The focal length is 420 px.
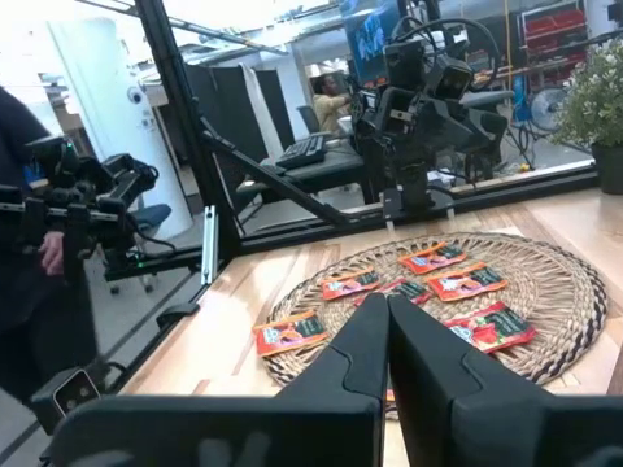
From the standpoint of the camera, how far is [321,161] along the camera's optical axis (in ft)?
4.09

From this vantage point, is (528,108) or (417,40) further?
(528,108)

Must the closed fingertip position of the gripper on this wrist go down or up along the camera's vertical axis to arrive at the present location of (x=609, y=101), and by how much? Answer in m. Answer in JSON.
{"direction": "up", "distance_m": 0.197}

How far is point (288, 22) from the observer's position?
14.978 feet

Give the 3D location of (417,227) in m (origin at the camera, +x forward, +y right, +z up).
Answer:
(0.711, 0.182, 0.010)

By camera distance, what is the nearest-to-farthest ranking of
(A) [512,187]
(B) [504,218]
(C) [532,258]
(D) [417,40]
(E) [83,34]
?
(C) [532,258]
(D) [417,40]
(B) [504,218]
(A) [512,187]
(E) [83,34]

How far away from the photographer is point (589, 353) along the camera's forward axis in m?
0.33

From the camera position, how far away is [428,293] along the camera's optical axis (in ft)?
1.56

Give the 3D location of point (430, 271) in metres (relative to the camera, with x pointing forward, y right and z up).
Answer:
(0.525, 0.151, -0.048)

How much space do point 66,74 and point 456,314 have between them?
159.98 inches

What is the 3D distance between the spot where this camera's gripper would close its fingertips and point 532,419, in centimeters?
7.1

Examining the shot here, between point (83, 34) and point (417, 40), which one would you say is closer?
point (417, 40)

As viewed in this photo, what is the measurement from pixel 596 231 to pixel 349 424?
60.6 cm

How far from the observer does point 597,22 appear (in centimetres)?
398.9

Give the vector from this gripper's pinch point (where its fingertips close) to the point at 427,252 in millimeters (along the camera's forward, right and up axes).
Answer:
(473, 144, -7)

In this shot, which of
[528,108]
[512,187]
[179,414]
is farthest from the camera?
[528,108]

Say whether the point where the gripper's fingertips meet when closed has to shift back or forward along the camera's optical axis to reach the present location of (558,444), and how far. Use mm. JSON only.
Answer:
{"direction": "back", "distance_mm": 73}

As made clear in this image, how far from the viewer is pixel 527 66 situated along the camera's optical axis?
14.126ft

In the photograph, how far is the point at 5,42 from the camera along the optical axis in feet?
12.58

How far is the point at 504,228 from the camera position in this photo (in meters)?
0.61

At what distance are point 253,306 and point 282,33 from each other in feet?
15.18

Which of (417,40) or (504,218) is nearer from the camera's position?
(417,40)

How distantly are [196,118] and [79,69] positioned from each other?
3.55 metres

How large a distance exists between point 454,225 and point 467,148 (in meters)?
0.19

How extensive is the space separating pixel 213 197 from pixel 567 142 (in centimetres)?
60.5

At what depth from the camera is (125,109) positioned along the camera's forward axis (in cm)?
392.0

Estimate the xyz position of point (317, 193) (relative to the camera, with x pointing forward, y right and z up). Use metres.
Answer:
(1.182, 0.019, 0.110)
